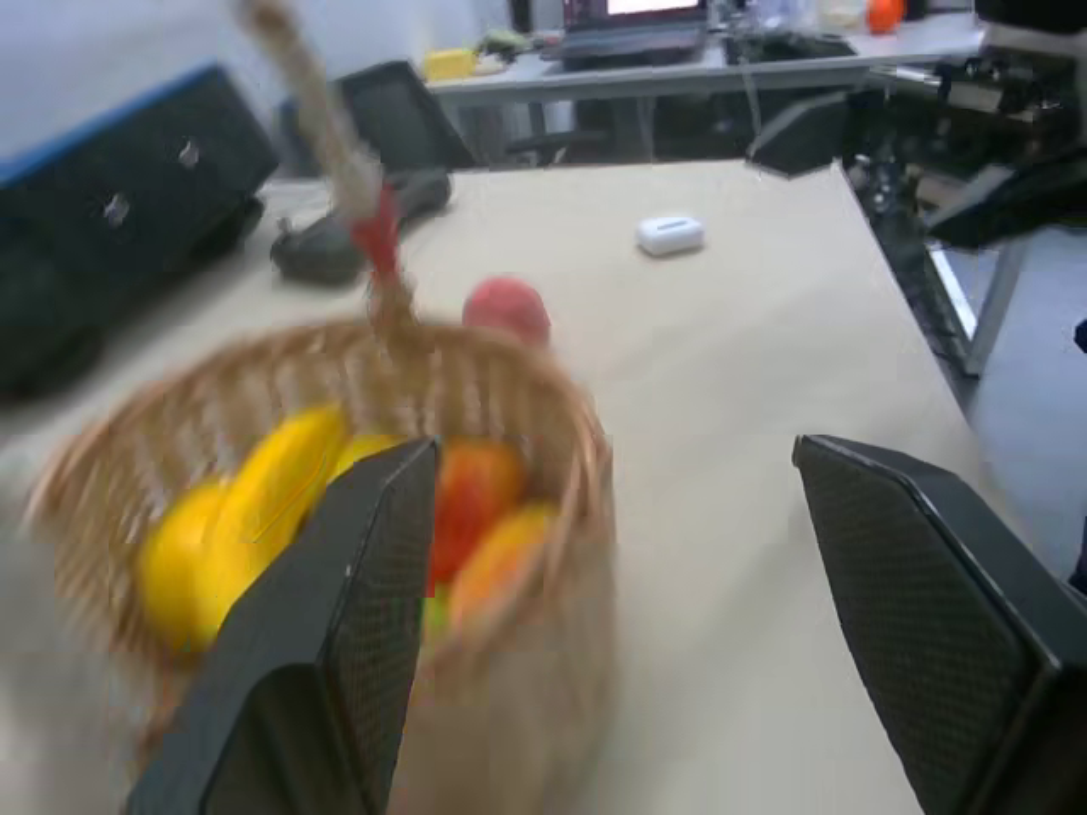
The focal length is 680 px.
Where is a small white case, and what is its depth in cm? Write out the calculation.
Pixel: (663, 236)
Edge pixels: (637, 238), (703, 232)
Size in the image = √((703 - 637)² + (238 - 232)²) = 66 px
Actual size ≈ 5.6 cm
Distance from the camera = focal length × actual size / size in the image = 680 × 5.6 / 66 = 57.7 cm
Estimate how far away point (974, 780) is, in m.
0.06
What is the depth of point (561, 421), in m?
0.24
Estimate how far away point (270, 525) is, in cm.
25.6
